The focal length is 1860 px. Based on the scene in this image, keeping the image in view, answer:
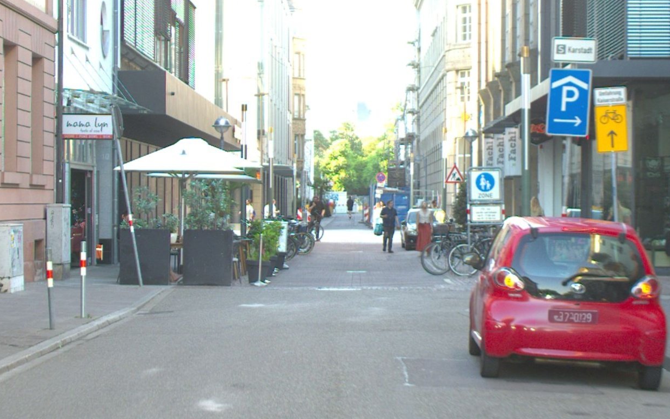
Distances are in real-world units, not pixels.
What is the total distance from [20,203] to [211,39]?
34710 mm

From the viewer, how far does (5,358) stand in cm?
1856

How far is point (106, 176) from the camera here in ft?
136

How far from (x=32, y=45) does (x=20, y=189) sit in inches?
102

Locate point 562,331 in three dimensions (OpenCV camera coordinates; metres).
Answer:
(1.96, 1.05, 16.20)

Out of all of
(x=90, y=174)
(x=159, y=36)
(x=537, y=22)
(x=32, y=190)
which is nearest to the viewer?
(x=32, y=190)

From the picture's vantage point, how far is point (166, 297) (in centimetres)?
3016

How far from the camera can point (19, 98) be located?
30417 millimetres

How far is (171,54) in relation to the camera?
51.5 m

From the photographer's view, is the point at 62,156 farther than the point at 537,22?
No

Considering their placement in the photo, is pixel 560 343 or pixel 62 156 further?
pixel 62 156

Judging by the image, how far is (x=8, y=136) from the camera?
2955 centimetres

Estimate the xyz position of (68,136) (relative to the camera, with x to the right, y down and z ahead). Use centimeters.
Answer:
(-509, -137, 3541)

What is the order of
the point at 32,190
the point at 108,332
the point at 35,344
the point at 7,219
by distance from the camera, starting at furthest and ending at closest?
1. the point at 32,190
2. the point at 7,219
3. the point at 108,332
4. the point at 35,344

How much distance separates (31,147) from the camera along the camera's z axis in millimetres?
31745

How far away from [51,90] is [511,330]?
1972cm

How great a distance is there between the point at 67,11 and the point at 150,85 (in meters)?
9.35

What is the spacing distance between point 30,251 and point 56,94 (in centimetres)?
561

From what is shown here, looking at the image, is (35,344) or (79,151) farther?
(79,151)

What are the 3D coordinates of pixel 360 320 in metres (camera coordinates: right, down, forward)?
(0.35, 1.48, 24.93)

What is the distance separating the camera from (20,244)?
2916cm

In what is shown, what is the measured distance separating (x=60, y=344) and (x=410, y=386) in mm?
5574

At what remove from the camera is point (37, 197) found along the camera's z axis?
1268 inches
